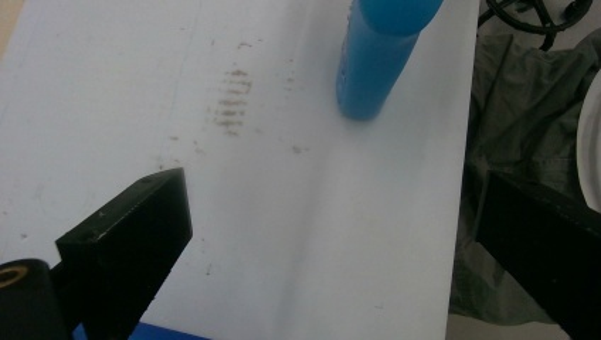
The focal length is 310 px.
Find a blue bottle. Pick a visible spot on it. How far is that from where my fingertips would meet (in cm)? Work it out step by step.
Where the fingertips would meet: pixel (327, 190), depth ≈ 11.4 cm
Blue bottle: pixel (387, 21), depth ≈ 17.0 cm
Forward = object depth − fingertip depth = 17.0 − 11.4 = 5.6 cm
Right of the fingertips ≈ 3.8 cm
Down from the fingertips ≈ -9.0 cm
Distance = √(forward² + right² + down²) = √(5.6² + 3.8² + (-9.0)²) = 11.3 cm
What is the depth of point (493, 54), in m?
0.42
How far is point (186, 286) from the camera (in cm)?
28.5
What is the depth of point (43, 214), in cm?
30.3
